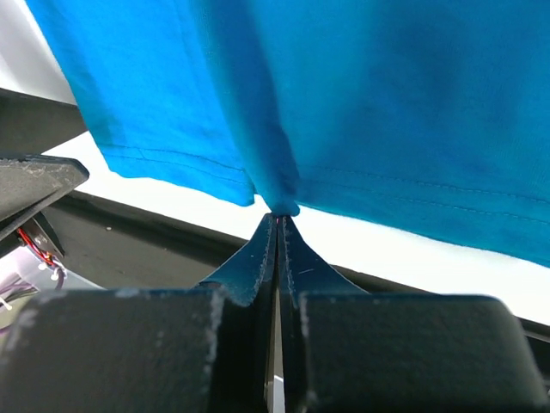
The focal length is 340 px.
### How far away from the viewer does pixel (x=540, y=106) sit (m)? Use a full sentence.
Pixel (x=540, y=106) is at a depth of 0.096 m.

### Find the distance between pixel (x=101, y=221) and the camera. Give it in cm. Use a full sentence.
Pixel (x=101, y=221) has a depth from the camera of 30.8 cm.

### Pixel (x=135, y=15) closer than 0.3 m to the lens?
yes

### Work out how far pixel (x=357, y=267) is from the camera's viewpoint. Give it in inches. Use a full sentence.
From where the picture was taken, pixel (x=357, y=267) is about 7.3 in away.

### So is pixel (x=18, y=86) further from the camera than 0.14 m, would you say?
yes

